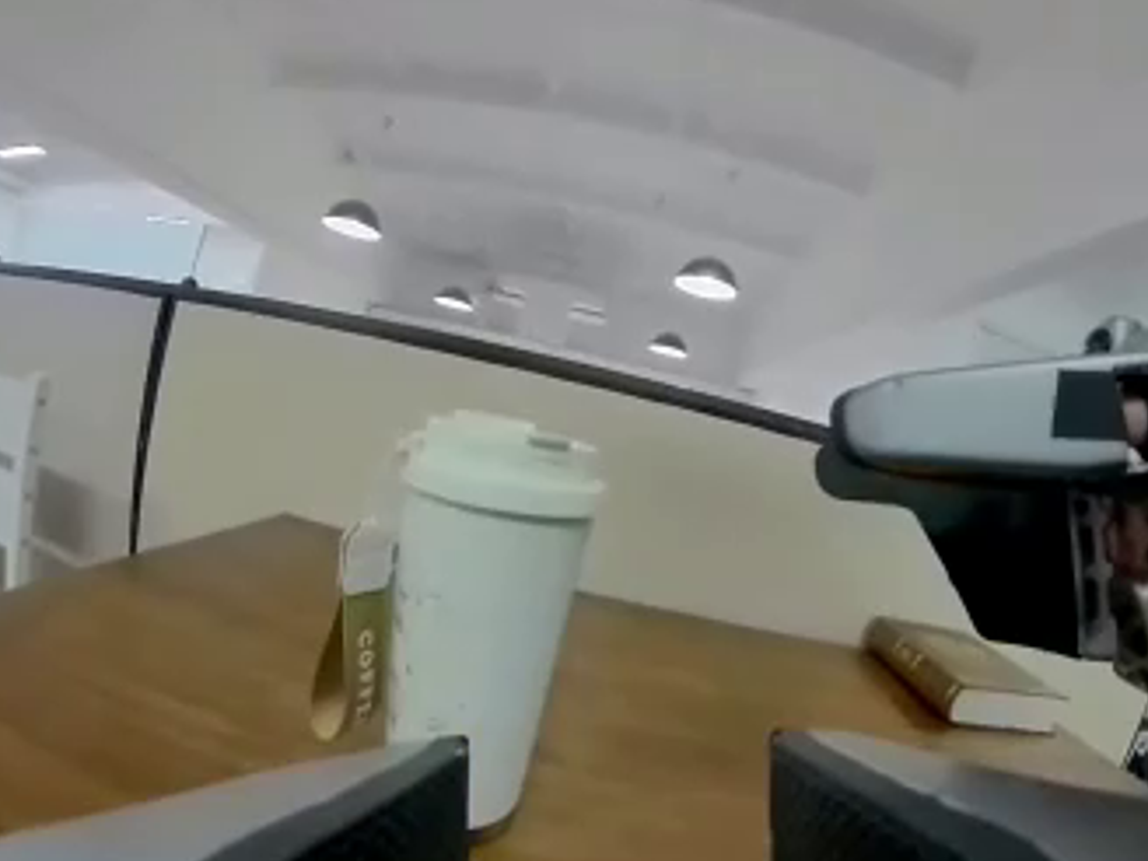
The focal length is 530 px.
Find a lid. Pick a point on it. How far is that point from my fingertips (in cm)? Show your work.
Where the fingertips would meet: at (680, 729), depth: about 11.0 cm
Lid: at (467, 460), depth: about 18.8 cm
Ahead = object depth - fingertip depth = 18.8 - 11.0 = 7.8 cm
Right of the fingertips: about -7.3 cm
Down from the fingertips: about -6.3 cm
Total distance = sqrt(ahead^2 + right^2 + down^2) = sqrt(7.8^2 + (-7.3)^2 + (-6.3)^2) = 12.4 cm
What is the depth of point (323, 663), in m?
0.198
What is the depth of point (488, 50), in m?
3.166
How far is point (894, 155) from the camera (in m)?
3.458
